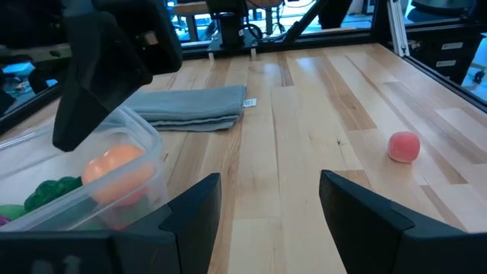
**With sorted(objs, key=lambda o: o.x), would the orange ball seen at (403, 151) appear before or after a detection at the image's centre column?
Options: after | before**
after

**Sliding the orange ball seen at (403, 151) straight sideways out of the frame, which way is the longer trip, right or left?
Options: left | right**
left

